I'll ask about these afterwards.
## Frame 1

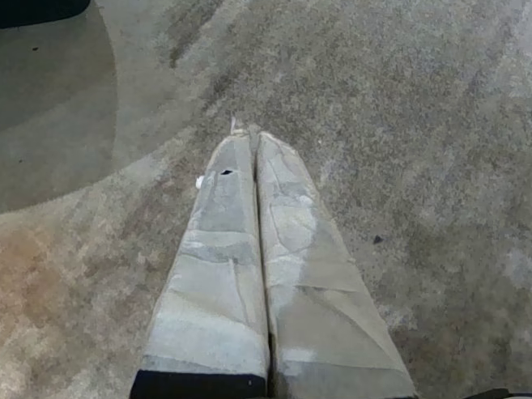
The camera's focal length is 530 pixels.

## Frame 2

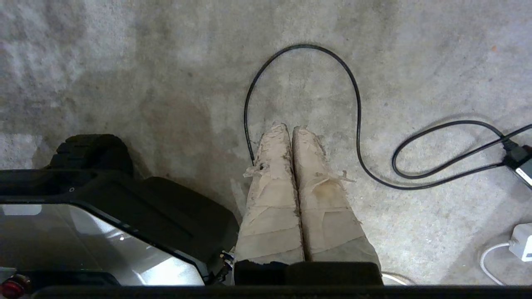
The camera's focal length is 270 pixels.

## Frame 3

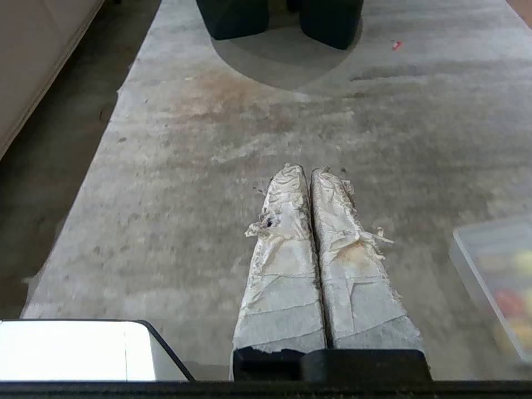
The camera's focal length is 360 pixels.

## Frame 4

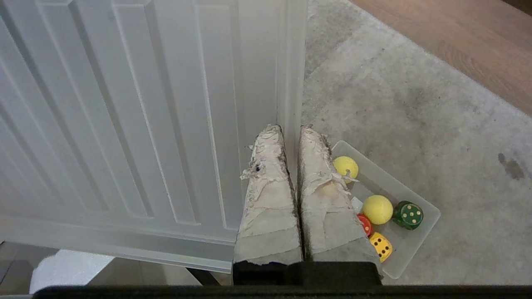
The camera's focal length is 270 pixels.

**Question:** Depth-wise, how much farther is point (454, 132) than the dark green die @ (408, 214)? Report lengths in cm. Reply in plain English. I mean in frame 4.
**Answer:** The difference in camera distance, point (454, 132) minus the dark green die @ (408, 214), is 10.5 cm.

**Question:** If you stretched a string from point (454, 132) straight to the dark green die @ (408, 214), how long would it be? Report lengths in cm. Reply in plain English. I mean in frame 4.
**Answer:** Straight-line distance, point (454, 132) to the dark green die @ (408, 214): 27.9 cm.

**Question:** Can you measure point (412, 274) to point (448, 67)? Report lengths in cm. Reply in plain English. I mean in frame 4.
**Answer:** The actual distance between point (412, 274) and point (448, 67) is close to 57.3 cm.

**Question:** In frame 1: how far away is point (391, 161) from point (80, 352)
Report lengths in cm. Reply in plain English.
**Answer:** A string stretched from point (80, 352) to point (391, 161) would measure 51.1 cm.

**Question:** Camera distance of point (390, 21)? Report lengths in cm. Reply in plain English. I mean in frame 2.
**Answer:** The depth at point (390, 21) is 41.2 cm.

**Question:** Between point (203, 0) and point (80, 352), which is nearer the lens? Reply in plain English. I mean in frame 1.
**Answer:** In the depth comparison of point (80, 352) and point (203, 0), the closer one is point (80, 352).

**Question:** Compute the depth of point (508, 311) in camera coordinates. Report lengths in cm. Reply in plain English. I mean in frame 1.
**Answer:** The camera sees point (508, 311) at a depth of 73.1 cm.

